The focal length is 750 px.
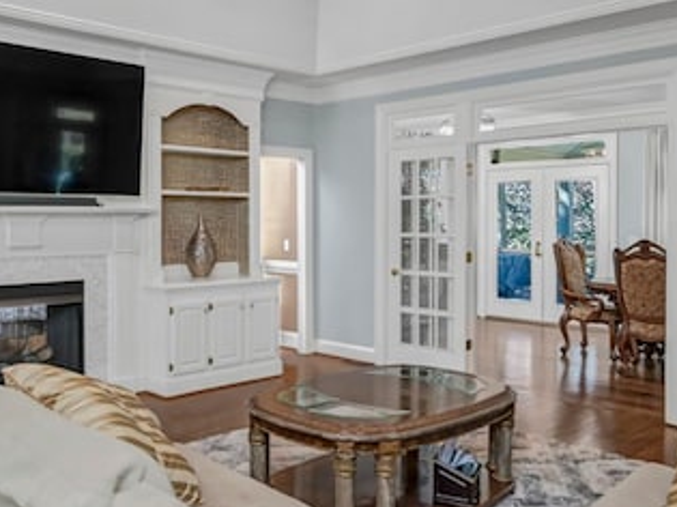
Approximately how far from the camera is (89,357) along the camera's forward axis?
526cm

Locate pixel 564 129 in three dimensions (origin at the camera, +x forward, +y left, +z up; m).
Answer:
(5.61, -1.58, 0.89)

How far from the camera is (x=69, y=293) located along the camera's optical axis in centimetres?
515

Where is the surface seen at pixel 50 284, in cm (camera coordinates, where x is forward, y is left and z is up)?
(502, 202, -22)

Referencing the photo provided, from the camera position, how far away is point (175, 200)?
595 cm

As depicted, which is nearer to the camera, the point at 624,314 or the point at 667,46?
the point at 667,46

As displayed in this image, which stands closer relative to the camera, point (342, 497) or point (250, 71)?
point (342, 497)

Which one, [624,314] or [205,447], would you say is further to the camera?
[624,314]

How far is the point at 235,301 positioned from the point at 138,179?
130 cm

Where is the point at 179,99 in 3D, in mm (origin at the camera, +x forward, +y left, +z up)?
(5786, 1266, 1217)

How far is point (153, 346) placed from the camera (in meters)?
5.56

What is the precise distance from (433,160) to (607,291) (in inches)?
90.3

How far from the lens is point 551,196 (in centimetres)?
1049

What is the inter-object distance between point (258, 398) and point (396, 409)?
610mm

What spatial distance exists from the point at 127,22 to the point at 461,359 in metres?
3.79

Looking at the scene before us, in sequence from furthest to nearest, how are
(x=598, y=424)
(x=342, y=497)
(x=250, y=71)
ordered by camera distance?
(x=250, y=71)
(x=598, y=424)
(x=342, y=497)

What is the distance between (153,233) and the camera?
5.59 metres

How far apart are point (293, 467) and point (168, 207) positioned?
2852 millimetres

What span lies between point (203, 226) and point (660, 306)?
3.88 meters

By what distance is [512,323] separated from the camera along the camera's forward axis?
33.9 feet

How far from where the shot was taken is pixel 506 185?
36.1 ft

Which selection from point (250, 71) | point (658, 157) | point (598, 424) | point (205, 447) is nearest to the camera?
point (205, 447)

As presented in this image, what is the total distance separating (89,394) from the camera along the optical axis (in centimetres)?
214
